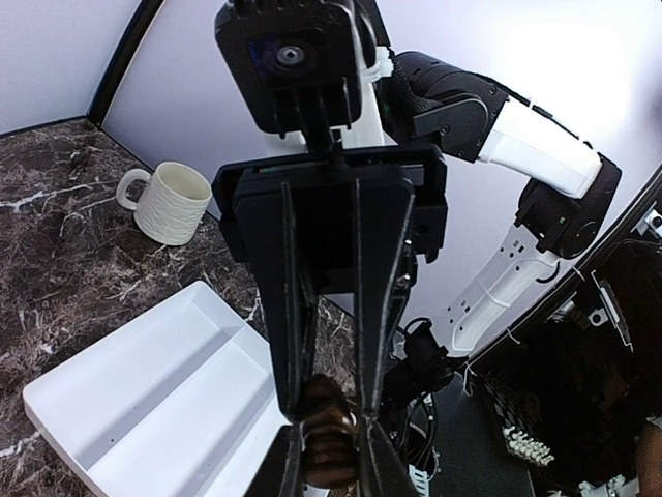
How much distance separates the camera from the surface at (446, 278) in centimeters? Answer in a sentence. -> The depth of the surface at (446, 278) is 68.5 centimeters.
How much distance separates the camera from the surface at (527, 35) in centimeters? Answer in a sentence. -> The depth of the surface at (527, 35) is 46.7 centimeters.
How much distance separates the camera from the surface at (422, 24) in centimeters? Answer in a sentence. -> The depth of the surface at (422, 24) is 49.6 centimeters.
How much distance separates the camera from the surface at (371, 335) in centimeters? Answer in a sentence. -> The depth of the surface at (371, 335) is 10.6 centimeters.
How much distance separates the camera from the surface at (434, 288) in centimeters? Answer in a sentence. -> The depth of the surface at (434, 288) is 69.8 centimeters.
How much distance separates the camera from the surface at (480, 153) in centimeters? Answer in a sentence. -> The depth of the surface at (480, 153) is 23.4 centimeters.
